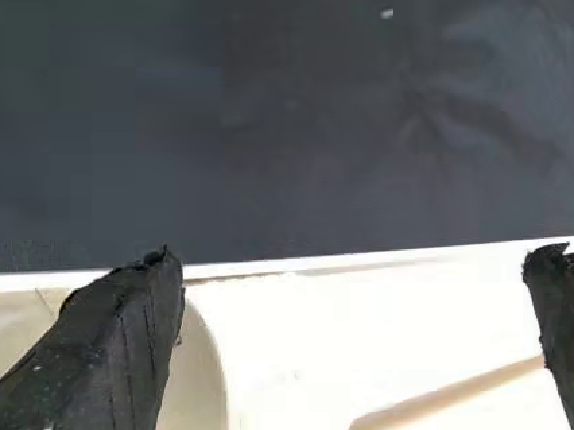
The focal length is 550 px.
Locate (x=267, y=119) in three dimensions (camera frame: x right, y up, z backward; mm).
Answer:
(-7, 36, -204)

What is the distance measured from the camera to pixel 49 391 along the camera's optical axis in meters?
0.064

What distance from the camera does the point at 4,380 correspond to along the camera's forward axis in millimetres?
66

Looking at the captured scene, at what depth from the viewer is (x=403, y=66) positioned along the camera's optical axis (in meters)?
0.266

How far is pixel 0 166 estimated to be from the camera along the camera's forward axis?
0.146 m

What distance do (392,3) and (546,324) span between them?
0.732ft

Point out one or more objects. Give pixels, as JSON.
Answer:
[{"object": "loose white table leg", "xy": [321, 368]}]

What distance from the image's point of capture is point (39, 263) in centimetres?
14.7

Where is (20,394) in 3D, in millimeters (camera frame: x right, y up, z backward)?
(-30, -20, -64)

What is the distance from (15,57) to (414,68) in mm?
185

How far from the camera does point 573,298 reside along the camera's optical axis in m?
0.081

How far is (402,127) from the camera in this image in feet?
0.835

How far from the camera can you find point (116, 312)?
76mm
